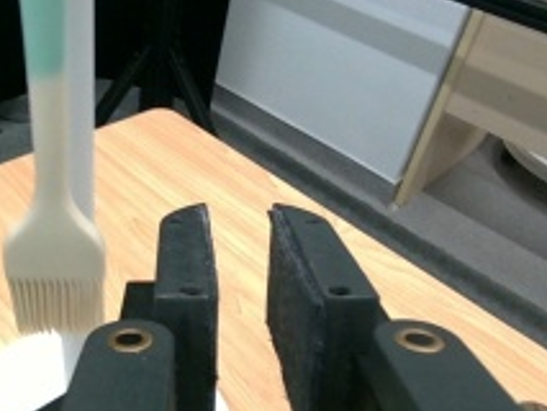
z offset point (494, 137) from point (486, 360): 1.58 m.
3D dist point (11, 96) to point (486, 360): 1.65 m.
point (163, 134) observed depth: 0.69 m.
